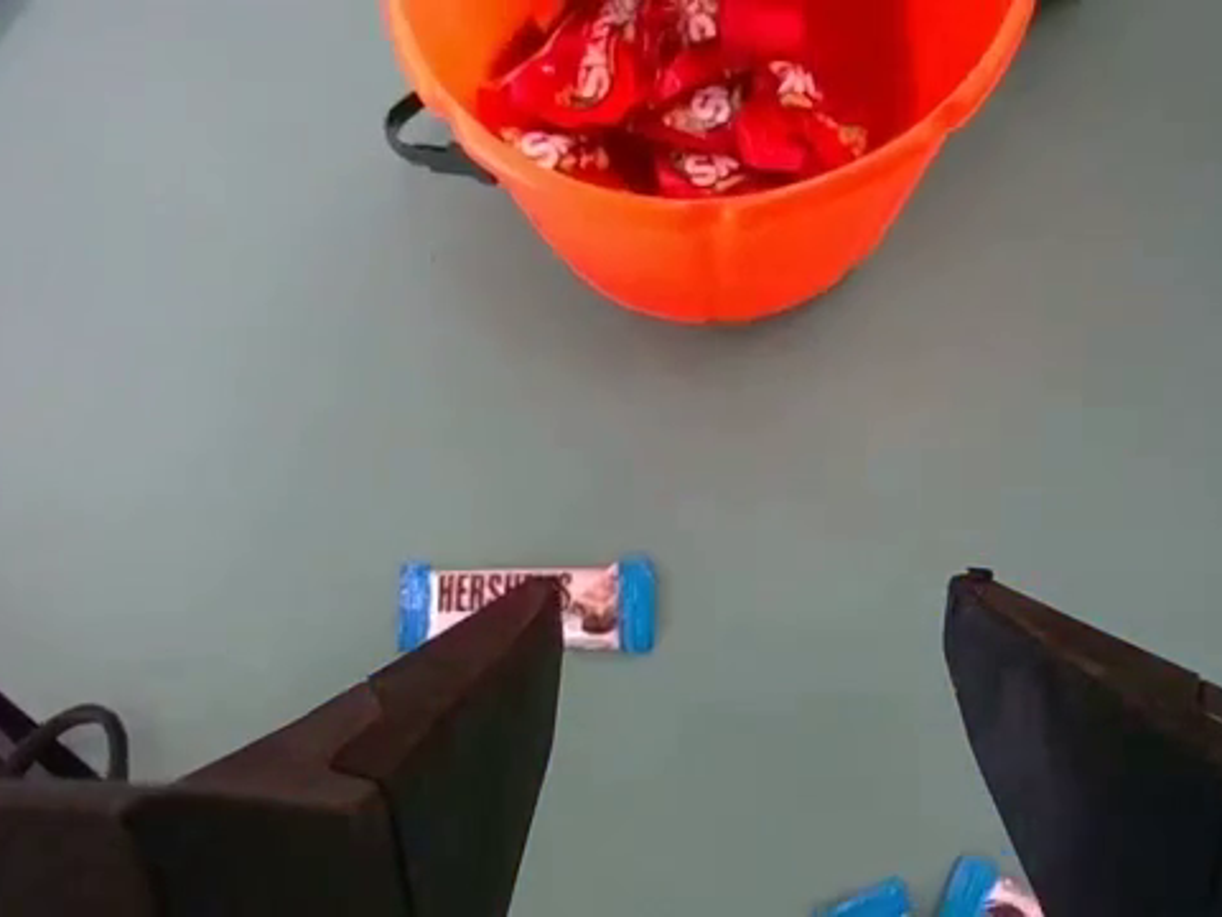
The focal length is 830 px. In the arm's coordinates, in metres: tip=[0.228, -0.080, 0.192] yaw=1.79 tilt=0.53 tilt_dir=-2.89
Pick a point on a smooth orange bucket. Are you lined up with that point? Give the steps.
Smooth orange bucket: at (726, 230)
Where the gripper would land: (722, 618)
Error right in the picture ≈ -0.001 m
Error up in the picture ≈ 0.092 m
Picture right, in the arm's axes = (cos(yaw), sin(yaw)) = (cos(1.79), sin(1.79)) = (-0.217, 0.976)
Picture up, in the arm's axes = (-sin(yaw), cos(yaw)) = (-0.976, -0.217)
Move = error right × picture right + error up × picture up = -0.001 × (-0.217, 0.976) + 0.092 × (-0.976, -0.217) = (-0.090, -0.021) m
Goal = tip + move = (0.228, -0.080) + (-0.090, -0.021) = (0.138, -0.101) m
Length of the move = √((-0.090)² + (-0.021)²) = 0.092 m
Lined up (within 0.02 m)? 0.092 ≥ 0.02, so no
